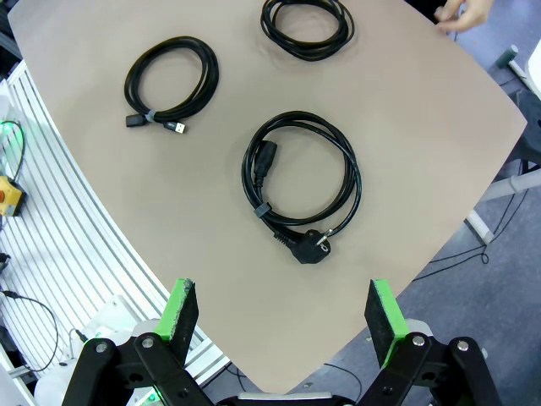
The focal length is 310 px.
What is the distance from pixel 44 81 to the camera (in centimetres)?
45.1

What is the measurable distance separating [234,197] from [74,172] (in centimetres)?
44.3

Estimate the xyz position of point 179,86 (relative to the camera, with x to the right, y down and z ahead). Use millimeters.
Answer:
(-137, -191, 418)

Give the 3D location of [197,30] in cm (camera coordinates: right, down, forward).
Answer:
(-12.1, -30.1, 42.7)

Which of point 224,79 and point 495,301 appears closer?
point 224,79

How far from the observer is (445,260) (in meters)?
1.16

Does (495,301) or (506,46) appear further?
(506,46)

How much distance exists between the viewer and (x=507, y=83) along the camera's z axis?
120.6cm

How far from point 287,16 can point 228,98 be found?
175 millimetres

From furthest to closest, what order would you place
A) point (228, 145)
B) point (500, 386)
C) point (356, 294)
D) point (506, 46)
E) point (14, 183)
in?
point (506, 46)
point (500, 386)
point (14, 183)
point (228, 145)
point (356, 294)

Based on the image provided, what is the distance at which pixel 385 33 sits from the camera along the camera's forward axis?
401mm

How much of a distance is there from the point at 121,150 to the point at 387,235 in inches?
15.71

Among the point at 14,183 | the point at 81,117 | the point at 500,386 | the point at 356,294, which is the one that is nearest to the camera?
the point at 356,294

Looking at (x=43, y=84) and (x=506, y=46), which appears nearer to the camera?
(x=43, y=84)

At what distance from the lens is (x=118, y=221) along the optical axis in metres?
0.41

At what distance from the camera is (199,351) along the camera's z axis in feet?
1.73

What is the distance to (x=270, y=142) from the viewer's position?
1.251 ft

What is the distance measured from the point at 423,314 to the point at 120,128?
50.24 inches

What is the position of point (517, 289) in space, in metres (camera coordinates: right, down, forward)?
(1.209, 0.372, 1.106)

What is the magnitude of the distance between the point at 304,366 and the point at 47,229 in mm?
628

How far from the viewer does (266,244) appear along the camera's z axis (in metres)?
0.39

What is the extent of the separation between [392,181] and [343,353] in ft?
3.50

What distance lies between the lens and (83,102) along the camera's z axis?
17.06 inches
